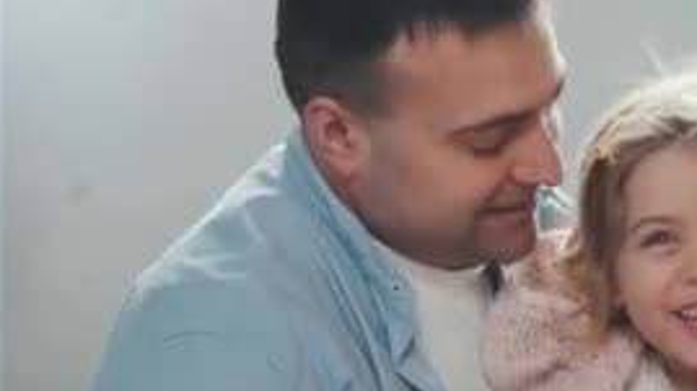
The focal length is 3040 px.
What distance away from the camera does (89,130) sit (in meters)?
4.69

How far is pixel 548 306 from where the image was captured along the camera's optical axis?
6.56 feet

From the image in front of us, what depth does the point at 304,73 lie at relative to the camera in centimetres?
198

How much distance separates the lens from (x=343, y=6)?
1934 millimetres

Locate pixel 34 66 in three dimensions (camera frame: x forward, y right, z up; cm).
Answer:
(473, -48, 20)

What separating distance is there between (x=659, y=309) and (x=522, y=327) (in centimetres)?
9

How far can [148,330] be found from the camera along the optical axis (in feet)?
6.16

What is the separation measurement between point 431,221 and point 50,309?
284cm

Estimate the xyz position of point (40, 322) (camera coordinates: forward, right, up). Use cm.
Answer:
(476, -48, -20)

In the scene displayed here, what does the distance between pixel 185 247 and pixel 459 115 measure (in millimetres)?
195

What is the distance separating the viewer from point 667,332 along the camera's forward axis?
1997 millimetres

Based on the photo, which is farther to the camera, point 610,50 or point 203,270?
point 610,50

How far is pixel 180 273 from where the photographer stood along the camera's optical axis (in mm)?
1906

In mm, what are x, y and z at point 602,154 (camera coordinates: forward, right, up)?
(2022, 169, 28)

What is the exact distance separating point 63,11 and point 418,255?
2.75 m

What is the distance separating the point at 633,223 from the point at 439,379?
6.6 inches

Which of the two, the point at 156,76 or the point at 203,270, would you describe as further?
the point at 156,76

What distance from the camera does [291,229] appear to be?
6.45 ft

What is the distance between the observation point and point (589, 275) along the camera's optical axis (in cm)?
204

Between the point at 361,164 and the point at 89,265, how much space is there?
2.78 m

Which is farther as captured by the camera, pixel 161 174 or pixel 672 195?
pixel 161 174
